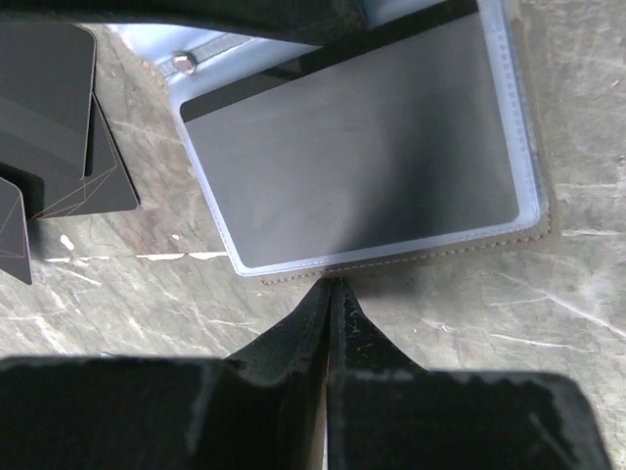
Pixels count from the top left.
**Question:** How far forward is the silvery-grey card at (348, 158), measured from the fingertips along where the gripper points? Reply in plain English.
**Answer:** Around 7 millimeters to go.

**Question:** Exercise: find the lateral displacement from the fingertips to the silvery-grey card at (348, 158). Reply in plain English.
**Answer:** My estimate is 5 millimeters to the right.

